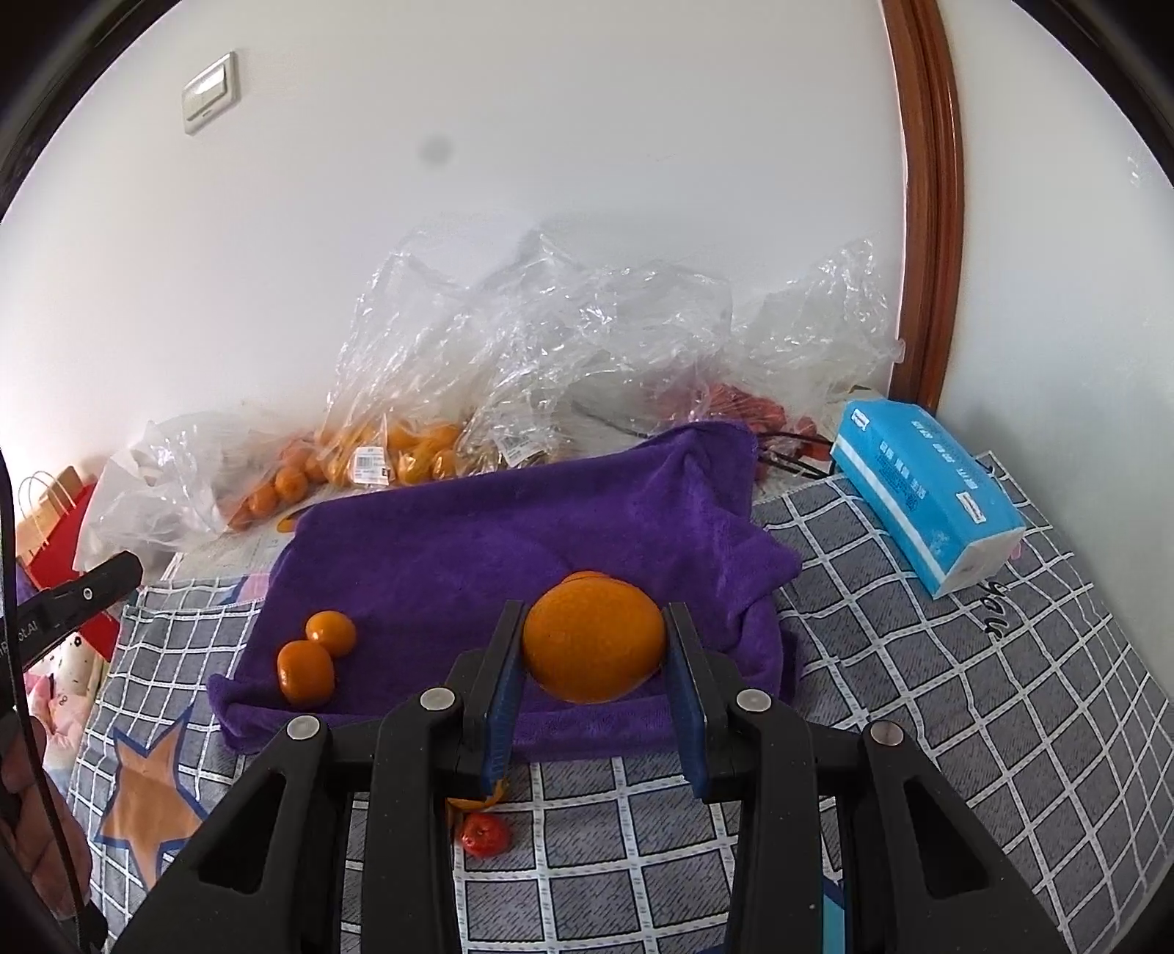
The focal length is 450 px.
In a depth map from this camera where larger values mean farther, would the big orange at (593, 634) have a larger value than the blue tissue pack at (947, 514)?
Answer: no
If the blue tissue pack at (947, 514) were slid straight up to the top edge of the photo, would it still be in the left half?
Answer: no
If the photo were flipped vertically, which side would the blue tissue pack at (947, 514) be on, right or left?
Answer: right
